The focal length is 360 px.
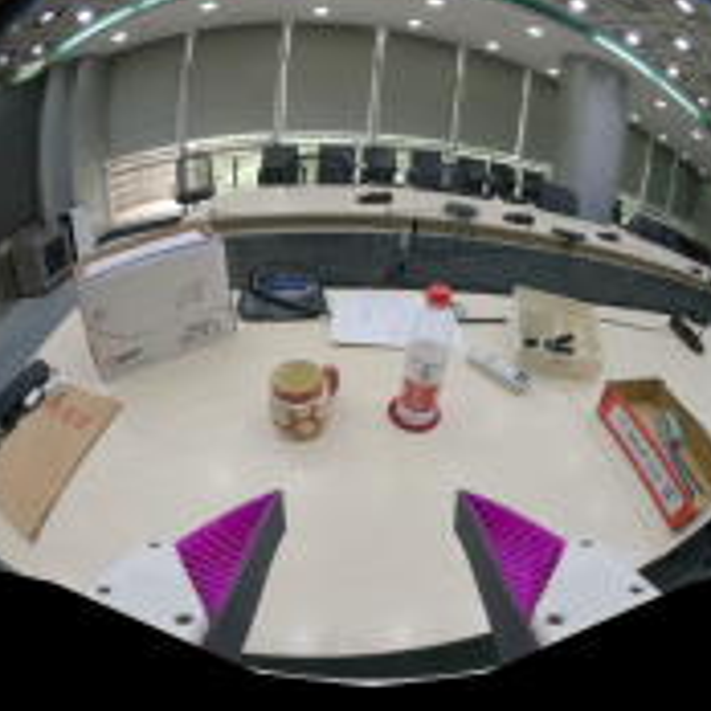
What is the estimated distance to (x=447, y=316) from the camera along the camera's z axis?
0.47 meters

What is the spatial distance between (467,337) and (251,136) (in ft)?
15.67

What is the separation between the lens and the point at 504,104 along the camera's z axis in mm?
4468

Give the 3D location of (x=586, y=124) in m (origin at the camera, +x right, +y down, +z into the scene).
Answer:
(2.737, -2.838, 2.897)

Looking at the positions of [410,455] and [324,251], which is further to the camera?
[324,251]

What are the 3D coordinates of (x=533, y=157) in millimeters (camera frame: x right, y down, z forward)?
(3145, -3611, 5110)

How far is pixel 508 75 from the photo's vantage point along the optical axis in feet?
13.54

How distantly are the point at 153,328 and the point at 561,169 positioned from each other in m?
4.75

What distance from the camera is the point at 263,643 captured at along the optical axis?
276 millimetres

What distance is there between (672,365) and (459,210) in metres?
1.47

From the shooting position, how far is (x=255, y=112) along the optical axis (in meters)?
3.92

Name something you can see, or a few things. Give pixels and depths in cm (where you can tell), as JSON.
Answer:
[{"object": "red-and-brown box", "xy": [664, 447]}, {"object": "pale table", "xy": [365, 480], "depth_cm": 47.7}, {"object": "clear plastic bottle", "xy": [427, 357]}, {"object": "small carton", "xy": [557, 333]}, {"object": "brown mug", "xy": [304, 398], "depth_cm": 48.9}, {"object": "white box", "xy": [153, 300], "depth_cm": 58.5}]

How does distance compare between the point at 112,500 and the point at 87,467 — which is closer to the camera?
the point at 112,500

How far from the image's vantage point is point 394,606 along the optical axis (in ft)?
1.06

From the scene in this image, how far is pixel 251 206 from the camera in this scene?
185.5 cm

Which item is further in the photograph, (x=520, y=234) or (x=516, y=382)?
(x=520, y=234)

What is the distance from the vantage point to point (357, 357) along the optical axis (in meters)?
0.71

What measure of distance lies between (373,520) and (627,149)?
333.15 inches
